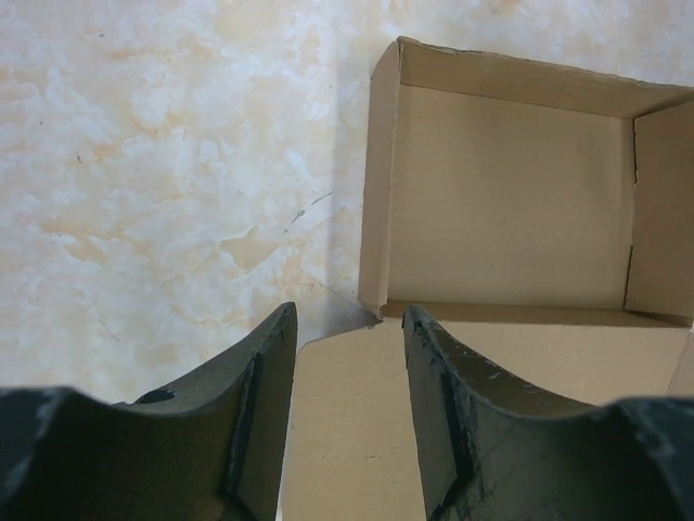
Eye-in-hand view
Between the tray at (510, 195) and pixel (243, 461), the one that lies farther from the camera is the tray at (510, 195).
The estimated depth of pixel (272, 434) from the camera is 10.8cm.
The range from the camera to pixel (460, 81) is 33.3cm.
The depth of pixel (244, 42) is 32.3cm.
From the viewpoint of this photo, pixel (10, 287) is 29.1cm away.
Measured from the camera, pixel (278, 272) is 32.6cm away.
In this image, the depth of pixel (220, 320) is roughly 31.7cm.
